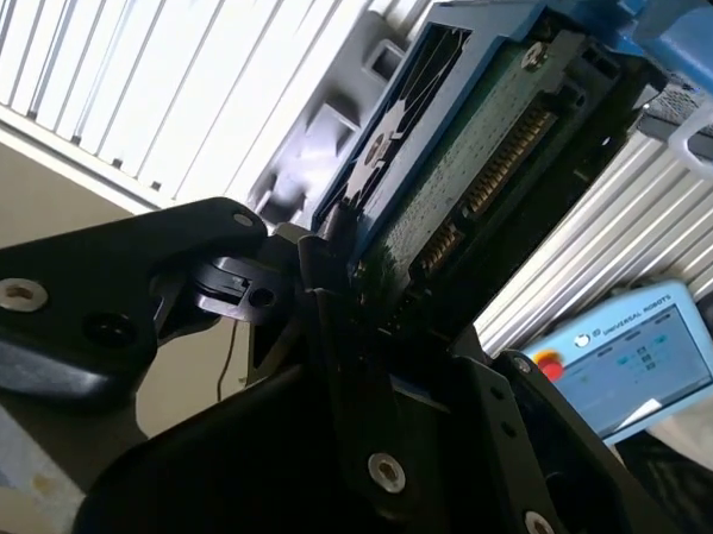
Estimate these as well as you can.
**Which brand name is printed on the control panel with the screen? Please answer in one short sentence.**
The name printed on it is Universal Robots.

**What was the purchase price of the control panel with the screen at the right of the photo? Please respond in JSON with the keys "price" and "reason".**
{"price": null, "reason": "The purchase price cannot be determined from the photo."}

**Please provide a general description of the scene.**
A black mechanical gripper fills much of the foreground, in front of a blue housing that contains a green circuit board and a long connector with metal contacts. Ribbed, light-coloured surfaces appear behind it, and a control panel with a screen is visible at the right.

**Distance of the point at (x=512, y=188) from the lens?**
It's about 9.4 cm away.

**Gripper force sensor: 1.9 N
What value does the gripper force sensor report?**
It reports 1.9 N.

